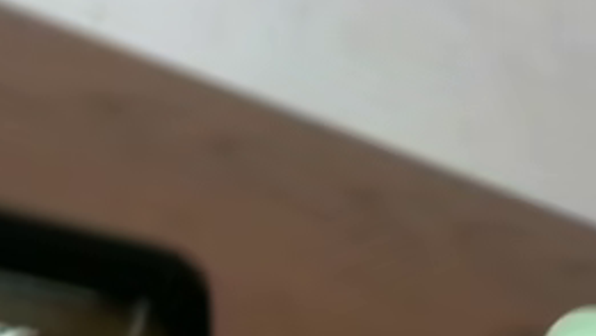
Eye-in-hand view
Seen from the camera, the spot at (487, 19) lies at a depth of 59.8 cm.
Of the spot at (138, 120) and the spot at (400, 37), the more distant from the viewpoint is the spot at (400, 37).
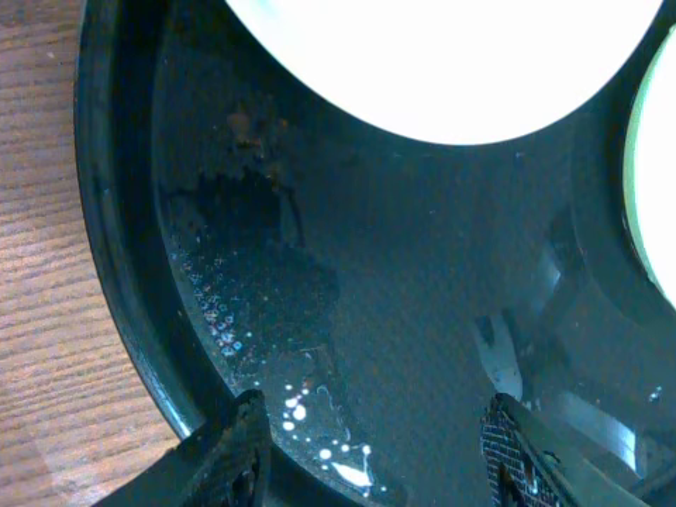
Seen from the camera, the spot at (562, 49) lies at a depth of 16.3 cm.
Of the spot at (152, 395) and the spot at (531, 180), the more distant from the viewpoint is the spot at (531, 180).
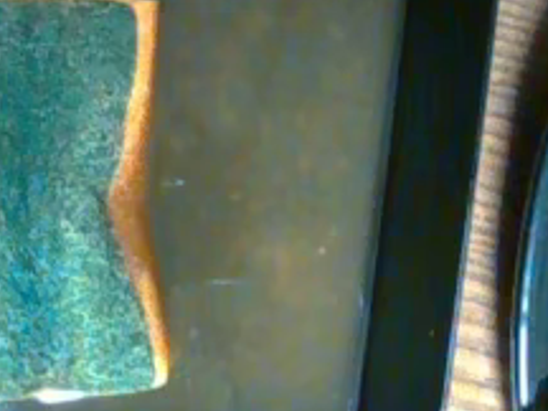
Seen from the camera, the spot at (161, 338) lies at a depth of 18.5 cm.
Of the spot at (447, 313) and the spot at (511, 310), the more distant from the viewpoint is the spot at (511, 310).
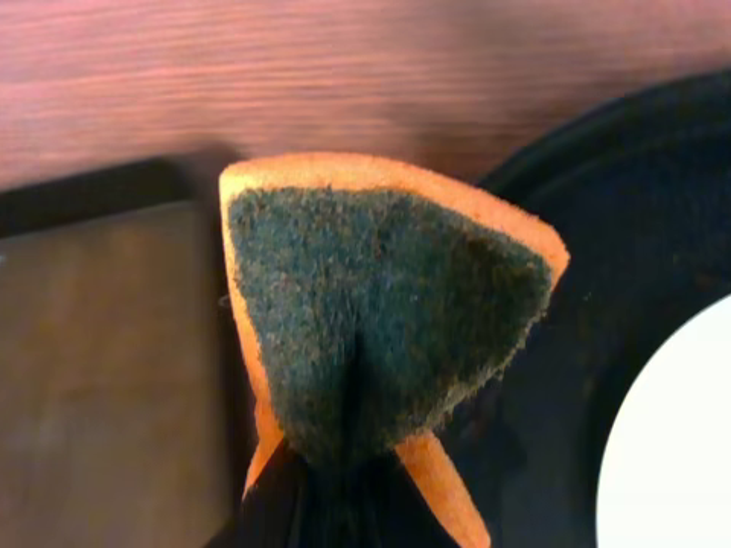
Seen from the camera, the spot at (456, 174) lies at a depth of 22.8 cm.
